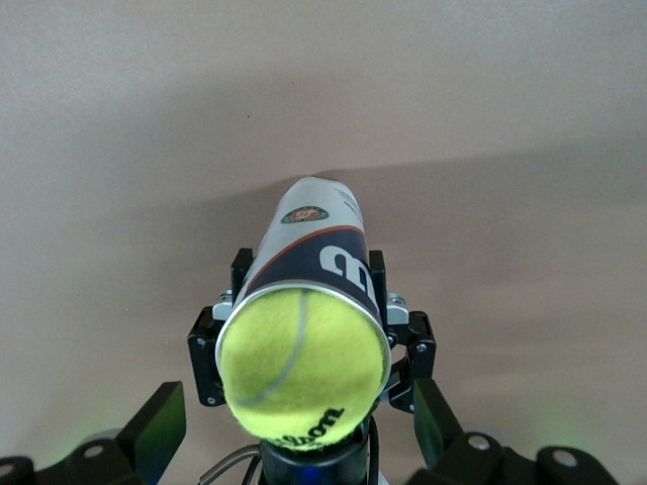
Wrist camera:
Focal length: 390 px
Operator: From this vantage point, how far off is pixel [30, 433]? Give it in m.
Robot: The camera is 0.59 m from pixel [30, 433].
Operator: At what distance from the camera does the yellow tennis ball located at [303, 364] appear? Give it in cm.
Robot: Estimated at 16 cm.
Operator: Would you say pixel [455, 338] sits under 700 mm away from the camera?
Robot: Yes
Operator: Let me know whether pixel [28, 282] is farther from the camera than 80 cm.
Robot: No
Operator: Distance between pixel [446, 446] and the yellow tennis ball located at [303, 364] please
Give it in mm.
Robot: It's about 67 mm.
